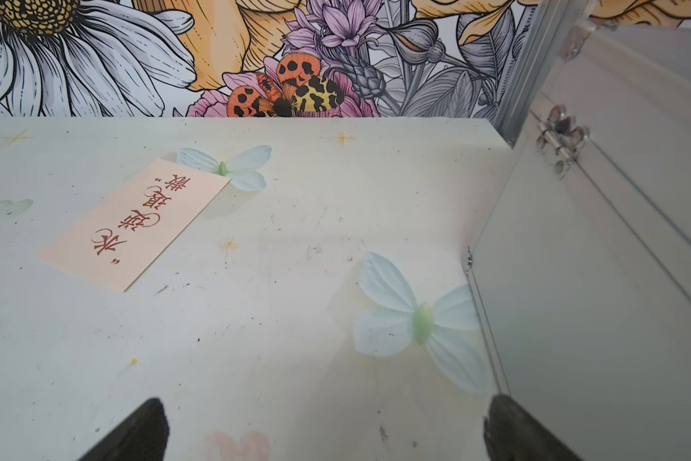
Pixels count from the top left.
**Please report the left/right offset of the silver metal case near [649, 274] from the gripper. I need it in cm.**
right by 10.4

**Give the along-axis distance from the fingertip plane to the silver metal case near [649, 274]. I need it in cm. Digits only.**
2.5

**From the hand camera, give the silver metal case near [649, 274]'s vertical offset from the gripper centerline. I need it in cm.**
up by 2.8

